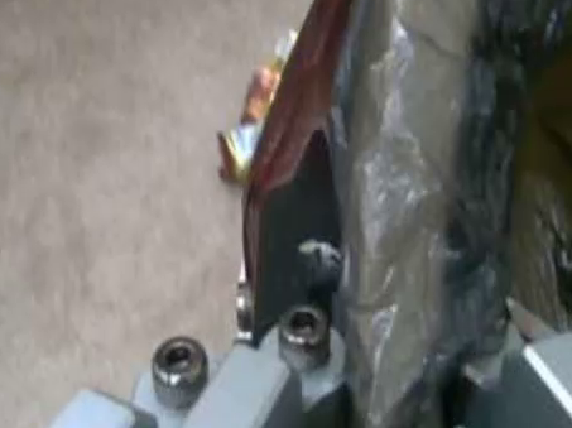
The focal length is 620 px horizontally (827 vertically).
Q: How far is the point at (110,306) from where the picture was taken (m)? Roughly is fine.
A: 0.57 m
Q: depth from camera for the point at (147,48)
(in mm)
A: 794 mm
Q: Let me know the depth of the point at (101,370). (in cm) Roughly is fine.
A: 54 cm
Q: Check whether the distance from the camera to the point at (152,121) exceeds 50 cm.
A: Yes
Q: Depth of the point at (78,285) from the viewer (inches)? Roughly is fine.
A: 23 in
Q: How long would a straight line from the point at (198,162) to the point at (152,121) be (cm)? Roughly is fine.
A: 8 cm
